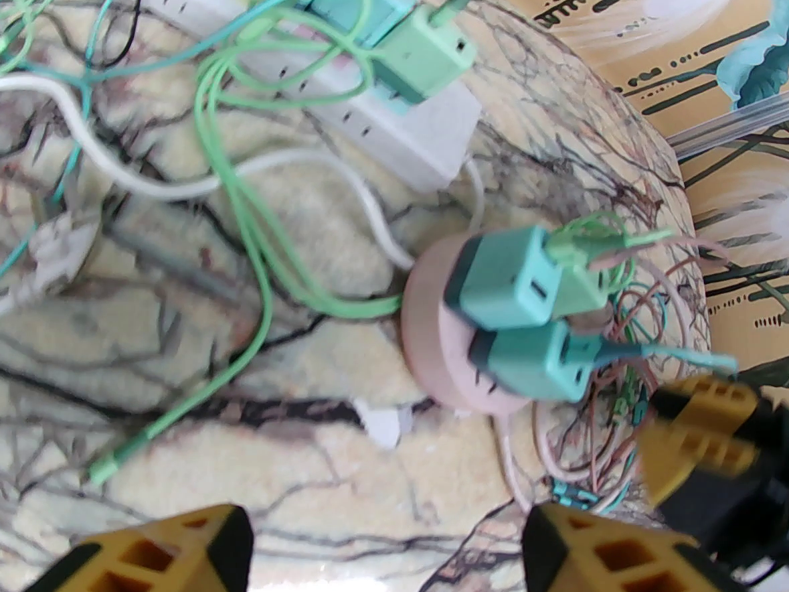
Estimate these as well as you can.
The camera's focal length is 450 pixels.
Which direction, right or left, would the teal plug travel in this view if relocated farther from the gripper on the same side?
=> right
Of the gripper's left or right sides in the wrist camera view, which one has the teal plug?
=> right
